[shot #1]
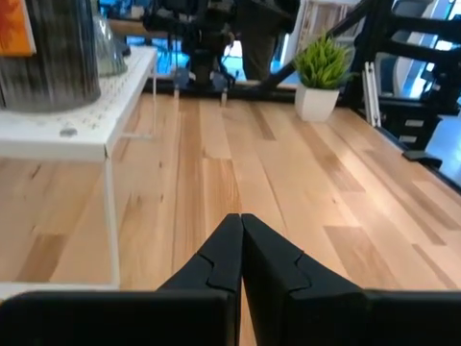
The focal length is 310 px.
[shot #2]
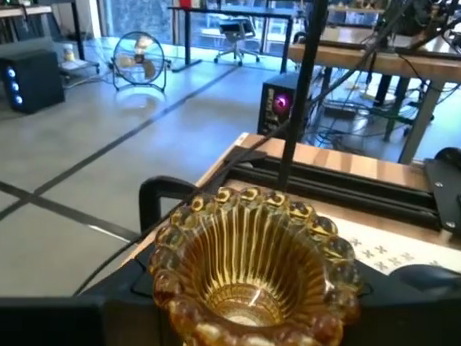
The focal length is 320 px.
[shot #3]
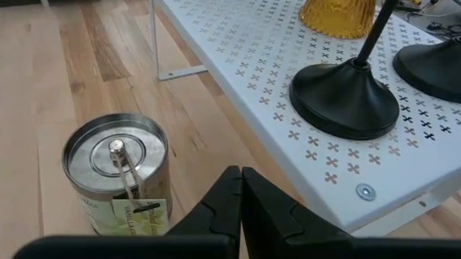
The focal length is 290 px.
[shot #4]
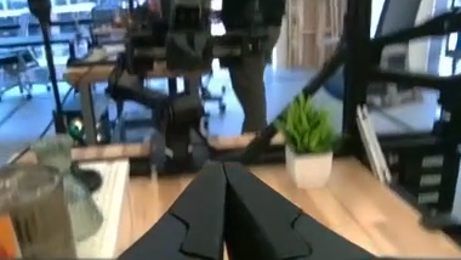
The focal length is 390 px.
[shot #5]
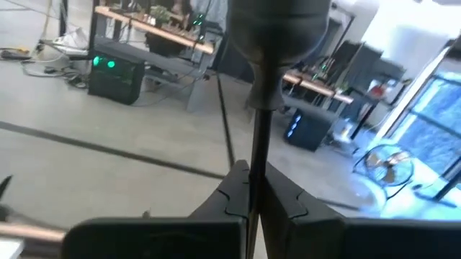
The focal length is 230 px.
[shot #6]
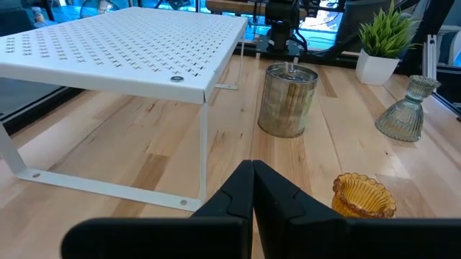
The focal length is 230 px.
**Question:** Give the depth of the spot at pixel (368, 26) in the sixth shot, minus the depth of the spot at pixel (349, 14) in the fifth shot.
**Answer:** -107.2 inches

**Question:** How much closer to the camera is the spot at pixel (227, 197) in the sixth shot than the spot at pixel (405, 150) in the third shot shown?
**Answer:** 4.0 inches

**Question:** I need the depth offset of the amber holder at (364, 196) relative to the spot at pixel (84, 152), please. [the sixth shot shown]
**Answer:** -6.1 inches

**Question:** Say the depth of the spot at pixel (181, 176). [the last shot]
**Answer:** 11.9 inches

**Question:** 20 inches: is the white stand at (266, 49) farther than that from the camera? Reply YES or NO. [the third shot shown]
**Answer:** NO

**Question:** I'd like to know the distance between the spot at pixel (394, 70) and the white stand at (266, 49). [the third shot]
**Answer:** 4.0 inches

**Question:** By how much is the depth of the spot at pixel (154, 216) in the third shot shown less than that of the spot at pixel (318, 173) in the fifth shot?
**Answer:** 104.9 inches

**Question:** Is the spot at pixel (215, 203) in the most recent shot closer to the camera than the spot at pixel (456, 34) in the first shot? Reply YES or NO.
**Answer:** YES

